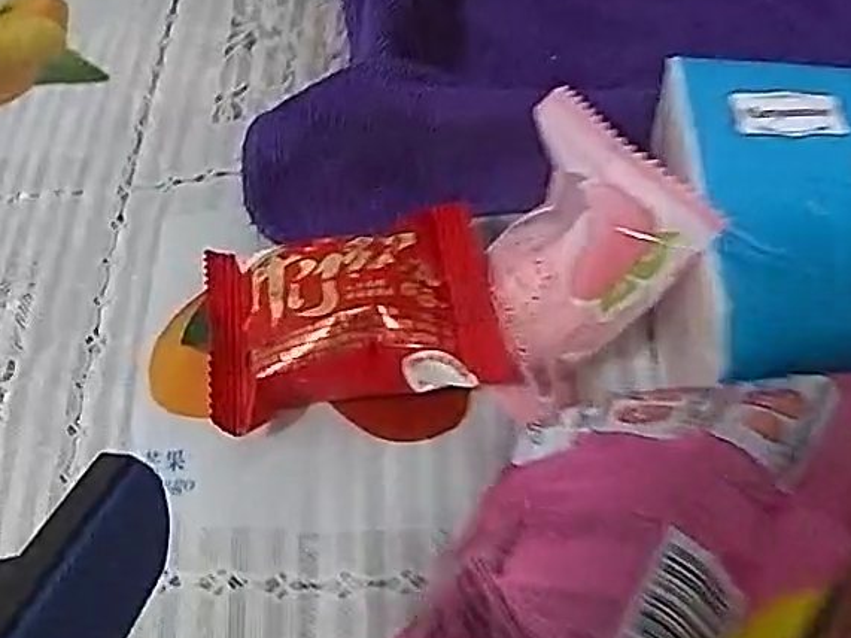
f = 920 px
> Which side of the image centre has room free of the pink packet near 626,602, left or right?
left
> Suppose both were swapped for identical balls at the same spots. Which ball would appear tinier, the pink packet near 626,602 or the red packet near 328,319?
the red packet
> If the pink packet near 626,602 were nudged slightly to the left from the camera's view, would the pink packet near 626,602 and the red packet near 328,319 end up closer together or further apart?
closer together
